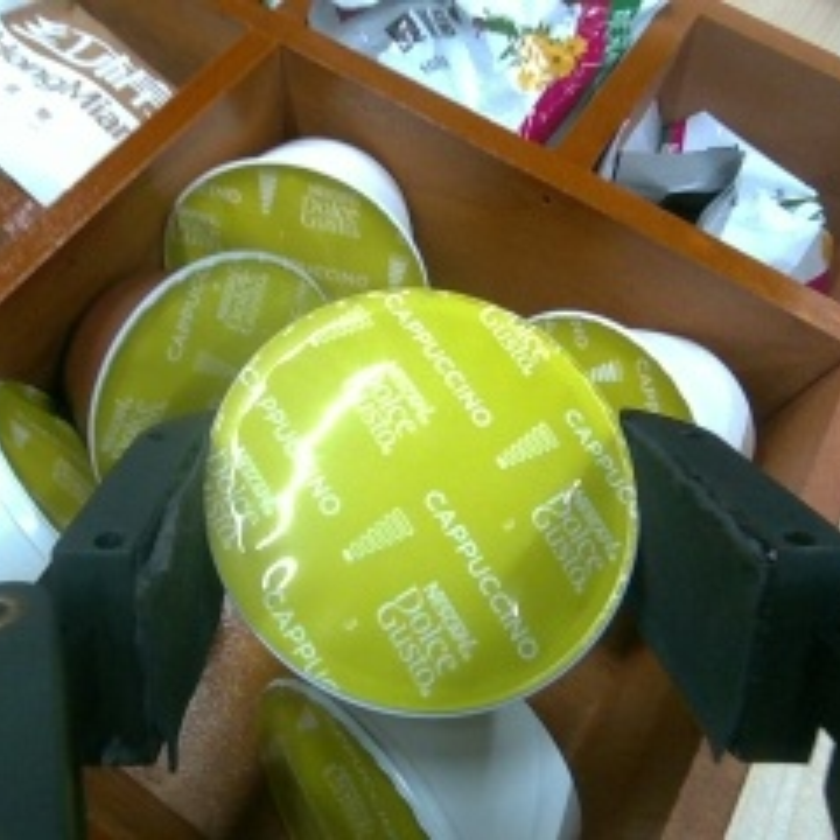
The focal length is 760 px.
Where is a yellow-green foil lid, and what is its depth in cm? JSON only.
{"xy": [267, 204], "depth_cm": 13.7}
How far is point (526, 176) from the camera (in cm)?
13.9
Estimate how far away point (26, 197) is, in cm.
12.7
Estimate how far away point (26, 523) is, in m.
0.104
